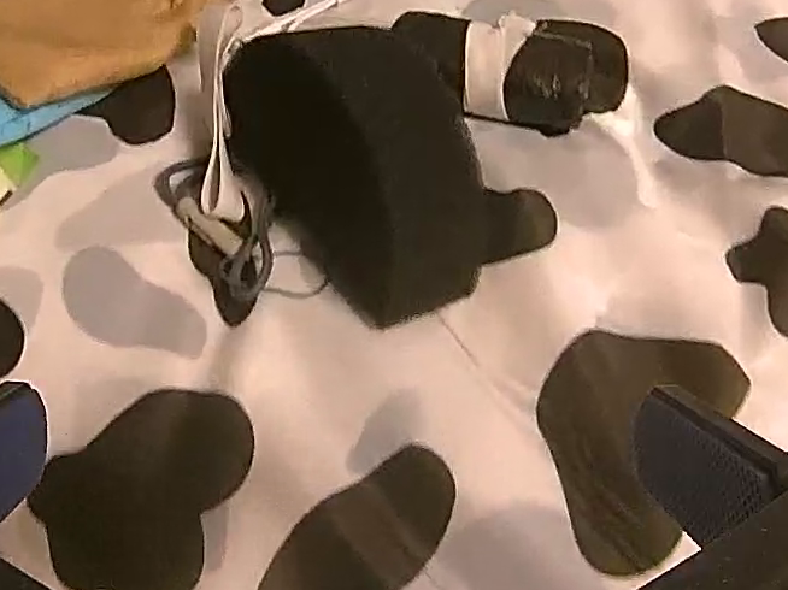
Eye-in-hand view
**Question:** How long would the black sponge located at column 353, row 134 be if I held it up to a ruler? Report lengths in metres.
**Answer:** Looks like 0.108 metres.

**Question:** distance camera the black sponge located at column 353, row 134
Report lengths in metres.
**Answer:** 0.281 metres from the camera.

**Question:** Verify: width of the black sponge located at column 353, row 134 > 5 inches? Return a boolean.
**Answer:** False

